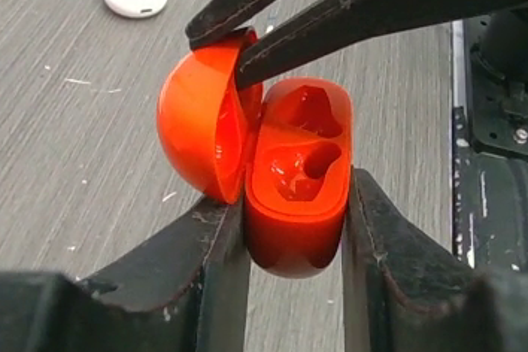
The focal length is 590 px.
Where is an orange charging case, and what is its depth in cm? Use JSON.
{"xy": [281, 146], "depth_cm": 12.2}
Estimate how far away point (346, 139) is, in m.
0.126
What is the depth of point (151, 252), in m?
0.088
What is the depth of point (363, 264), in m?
0.086
